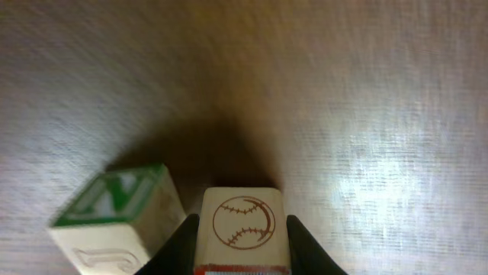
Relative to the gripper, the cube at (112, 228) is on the left.
